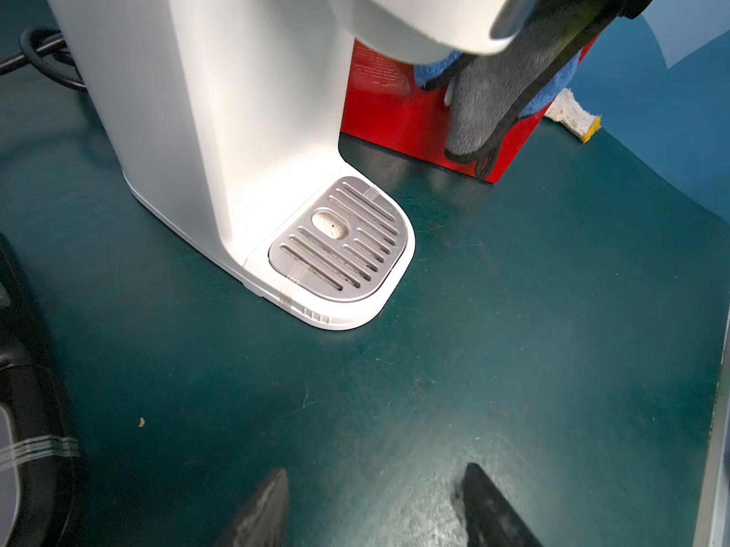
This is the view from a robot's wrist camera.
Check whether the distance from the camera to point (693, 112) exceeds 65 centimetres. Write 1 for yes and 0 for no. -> 0
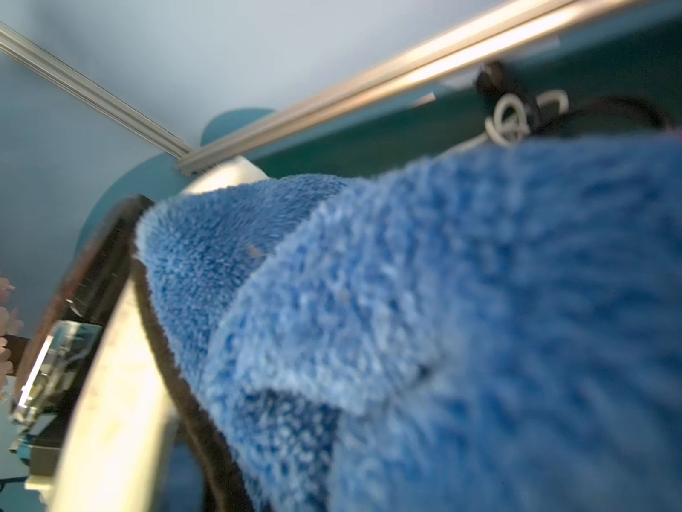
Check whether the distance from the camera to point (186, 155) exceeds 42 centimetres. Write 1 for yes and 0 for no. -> 1
